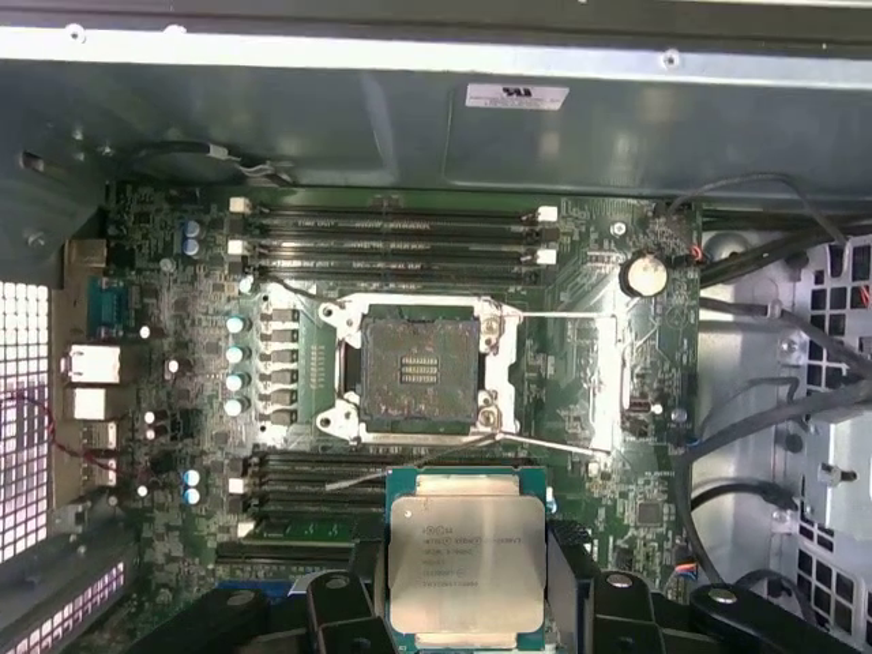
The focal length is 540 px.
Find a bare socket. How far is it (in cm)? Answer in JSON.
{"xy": [417, 369], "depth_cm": 27.5}
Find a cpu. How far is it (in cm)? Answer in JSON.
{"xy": [465, 553], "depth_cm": 14.4}
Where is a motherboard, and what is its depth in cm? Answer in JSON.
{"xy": [601, 273], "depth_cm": 27.8}
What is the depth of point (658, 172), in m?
0.24
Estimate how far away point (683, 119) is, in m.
0.17
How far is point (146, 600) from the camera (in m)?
0.27
